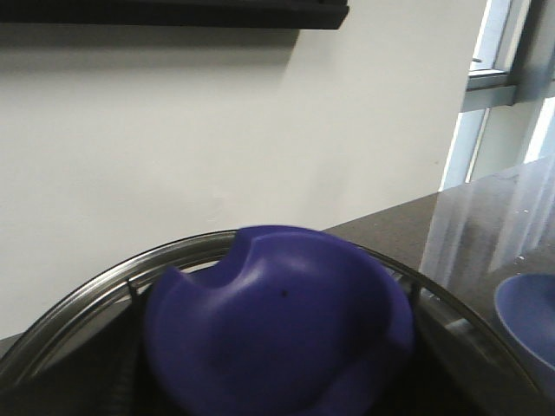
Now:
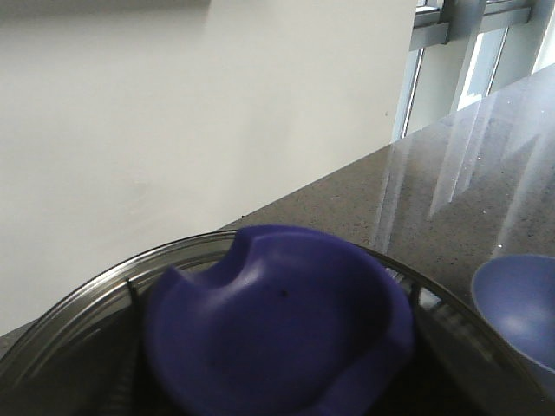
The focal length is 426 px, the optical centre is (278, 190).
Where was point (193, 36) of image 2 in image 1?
[270, 86]
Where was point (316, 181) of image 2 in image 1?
[365, 216]
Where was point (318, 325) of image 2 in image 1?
moved
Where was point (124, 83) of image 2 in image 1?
[215, 118]
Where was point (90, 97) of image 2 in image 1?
[191, 126]
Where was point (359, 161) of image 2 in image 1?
[407, 203]
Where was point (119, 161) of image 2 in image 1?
[204, 177]
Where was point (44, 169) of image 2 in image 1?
[152, 176]
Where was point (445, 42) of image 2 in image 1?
[511, 104]
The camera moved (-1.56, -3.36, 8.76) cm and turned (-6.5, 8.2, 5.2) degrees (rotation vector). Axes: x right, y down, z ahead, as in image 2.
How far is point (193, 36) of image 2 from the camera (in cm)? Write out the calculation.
In image 1: (270, 86)
Lens distortion: small
With the camera's turn undone = (270, 86) rotated by (6.5, -8.2, -5.2) degrees = (195, 35)
Disparity in x = 195 − 193 = 2 px, too small to triangulate
Depth ≈ 39.7 cm
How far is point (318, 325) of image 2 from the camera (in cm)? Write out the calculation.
In image 1: it moved, so can't triangulate
Depth ≈ 10.0 cm
